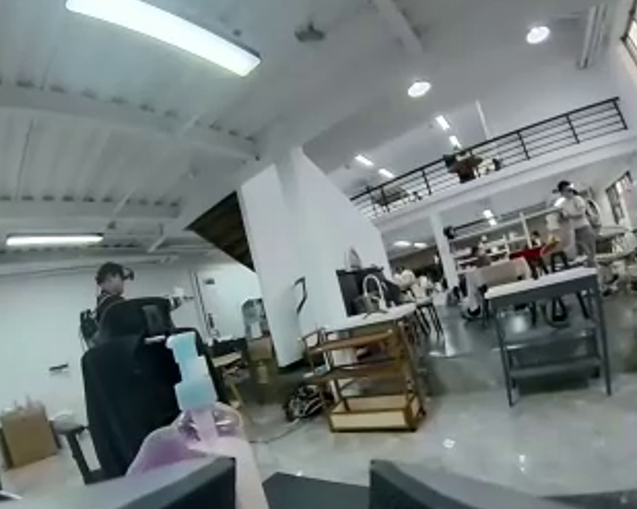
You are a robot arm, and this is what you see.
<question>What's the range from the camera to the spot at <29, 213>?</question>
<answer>2.76 metres.</answer>
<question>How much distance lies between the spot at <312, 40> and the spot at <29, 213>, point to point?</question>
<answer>3.42 metres.</answer>
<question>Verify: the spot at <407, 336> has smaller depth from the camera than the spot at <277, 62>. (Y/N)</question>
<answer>Y.</answer>
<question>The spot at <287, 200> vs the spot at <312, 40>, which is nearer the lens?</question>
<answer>The spot at <312, 40>.</answer>
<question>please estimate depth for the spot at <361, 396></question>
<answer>2.36 metres.</answer>
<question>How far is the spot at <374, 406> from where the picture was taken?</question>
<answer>2.14 metres.</answer>
